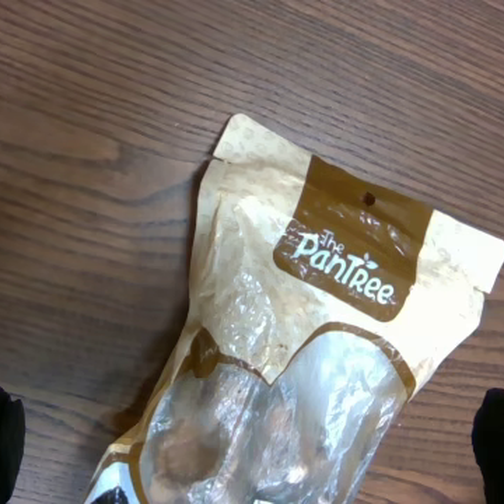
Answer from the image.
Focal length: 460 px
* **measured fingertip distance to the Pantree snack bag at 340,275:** 5 inches
